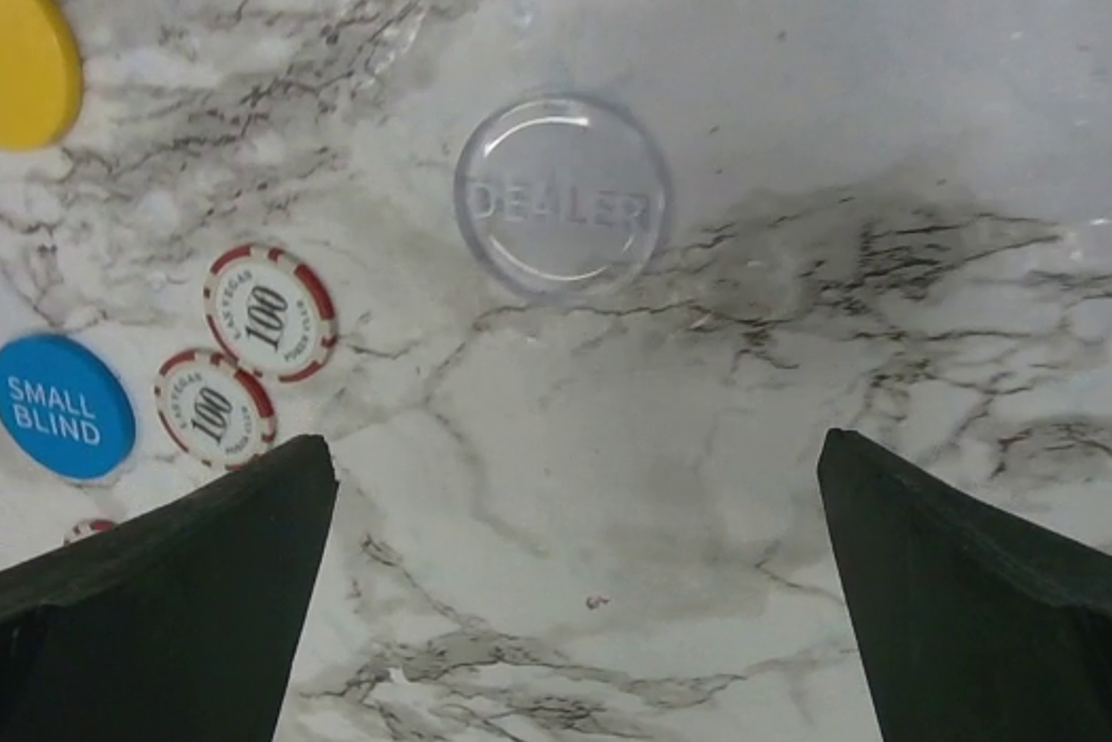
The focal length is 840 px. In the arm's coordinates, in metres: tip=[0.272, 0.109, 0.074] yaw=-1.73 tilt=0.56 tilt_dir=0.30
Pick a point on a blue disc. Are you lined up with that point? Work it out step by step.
Blue disc: at (64, 408)
Going straight down, the gripper lands at: (651, 329)
Gap right in the image ≈ -0.188 m
Gap up in the image ≈ -0.041 m
Image right, in the arm's axes = (cos(yaw), sin(yaw)) = (cos(-1.73), sin(-1.73)) = (-0.159, -0.987)
Image up, in the arm's axes = (-sin(yaw), cos(yaw)) = (0.987, -0.159)
Move = gap right × image right + gap up × image up = -0.188 × (-0.159, -0.987) + (-0.041) × (0.987, -0.159) = (-0.011, 0.192) m
Goal = tip + move = (0.272, 0.109) + (-0.011, 0.192) = (0.261, 0.301) m
Distance to move = √((-0.011)² + 0.192²) = 0.192 m
Lined up (within 0.02 m)? 0.192 ≥ 0.02, so no
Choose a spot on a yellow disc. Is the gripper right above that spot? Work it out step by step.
Yellow disc: at (3, 64)
Going straight down, the gripper lands at: (651, 329)
Gap right in the image ≈ -0.174 m
Gap up in the image ≈ 0.062 m
Image right, in the arm's axes = (cos(yaw), sin(yaw)) = (cos(-1.73), sin(-1.73)) = (-0.159, -0.987)
Image up, in the arm's axes = (-sin(yaw), cos(yaw)) = (0.987, -0.159)
Move = gap right × image right + gap up × image up = -0.174 × (-0.159, -0.987) + 0.062 × (0.987, -0.159) = (0.089, 0.162) m
Goal = tip + move = (0.272, 0.109) + (0.089, 0.162) = (0.361, 0.271) m
Distance to move = √(0.089² + 0.162²) = 0.185 m
Lined up (within 0.02 m)? 0.185 ≥ 0.02, so no
